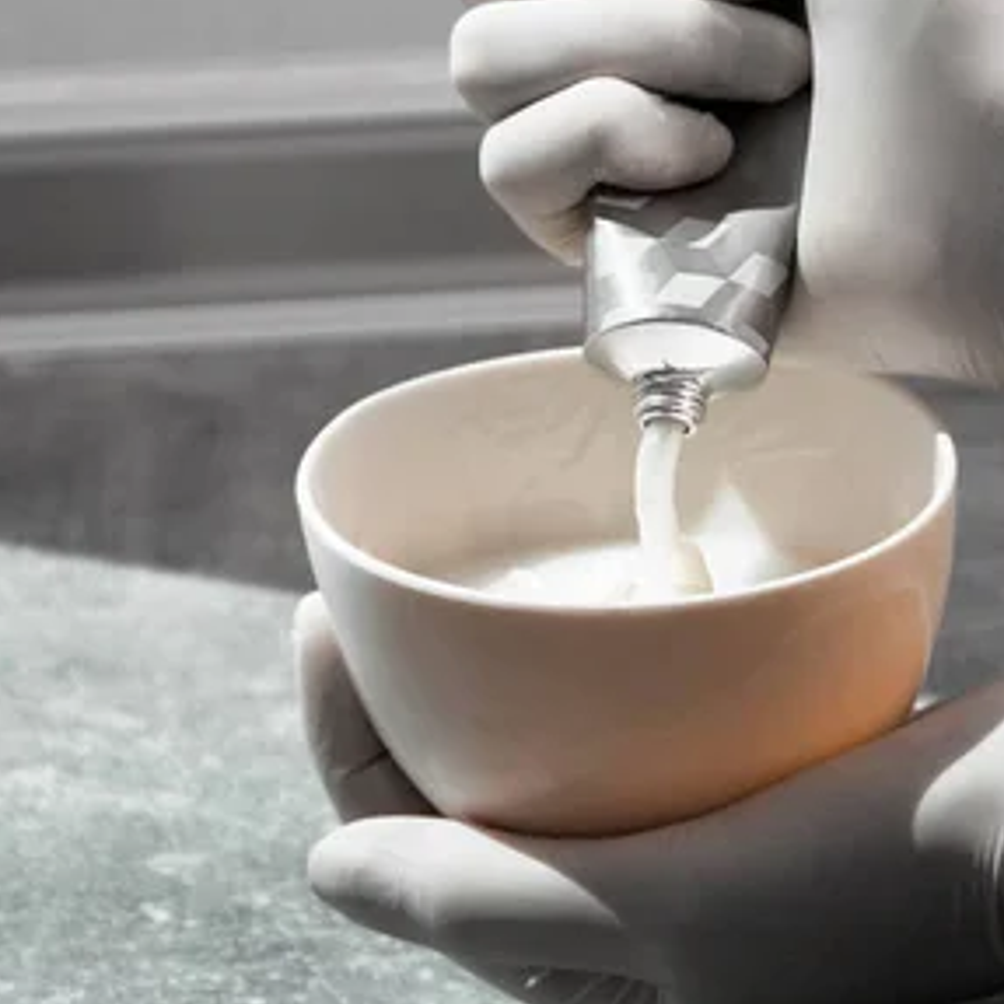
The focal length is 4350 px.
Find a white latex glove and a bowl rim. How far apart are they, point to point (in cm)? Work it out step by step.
White latex glove: pixel (935, 862), depth ≈ 79.5 cm
Bowl rim: pixel (666, 606), depth ≈ 75.0 cm
Difference across the image ≈ 6.9 cm
Depth difference = 79.5 − 75.0 = 4.5 cm
Total distance = √(difference across the image² + depth difference²) = √(6.9² + 4.5²) = 8.2 cm
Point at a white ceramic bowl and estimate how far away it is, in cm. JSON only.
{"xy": [627, 666], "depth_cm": 75.5}
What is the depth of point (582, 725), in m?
0.767
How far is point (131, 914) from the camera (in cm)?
88.0
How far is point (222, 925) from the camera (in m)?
0.876
